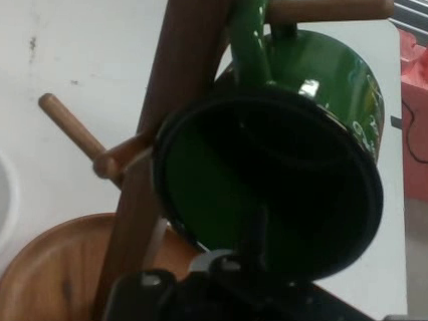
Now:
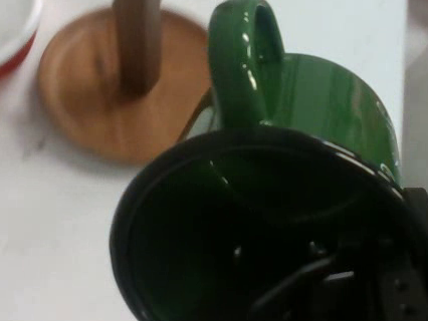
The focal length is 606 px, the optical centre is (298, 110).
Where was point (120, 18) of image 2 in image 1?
[112, 252]
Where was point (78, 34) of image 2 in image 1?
[48, 252]
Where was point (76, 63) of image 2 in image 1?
[41, 289]
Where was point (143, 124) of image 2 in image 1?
out of view
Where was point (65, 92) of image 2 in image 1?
out of view
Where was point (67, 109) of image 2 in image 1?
out of view
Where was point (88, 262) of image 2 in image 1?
out of view
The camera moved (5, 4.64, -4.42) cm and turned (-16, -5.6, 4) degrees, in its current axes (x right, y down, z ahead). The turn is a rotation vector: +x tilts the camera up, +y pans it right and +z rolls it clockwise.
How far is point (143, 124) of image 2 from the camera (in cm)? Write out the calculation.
In image 1: out of view, so can't triangulate
Depth by eye ≈ 45.8 cm
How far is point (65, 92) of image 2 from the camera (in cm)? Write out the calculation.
In image 1: out of view, so can't triangulate
Depth by eye ≈ 45.7 cm
